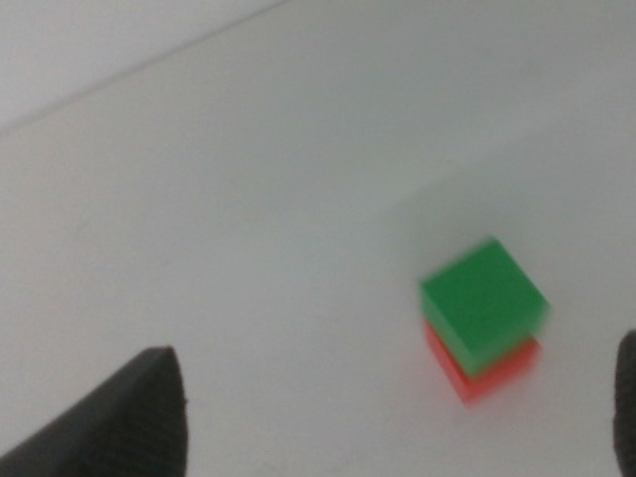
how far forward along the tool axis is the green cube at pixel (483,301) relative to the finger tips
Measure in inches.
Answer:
The along-axis distance from the fingertips to the green cube at pixel (483,301) works out to 9.0 inches.
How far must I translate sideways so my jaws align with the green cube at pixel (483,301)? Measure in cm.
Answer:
With respect to the gripper tips, the lateral displacement of the green cube at pixel (483,301) is 4.9 centimetres right.
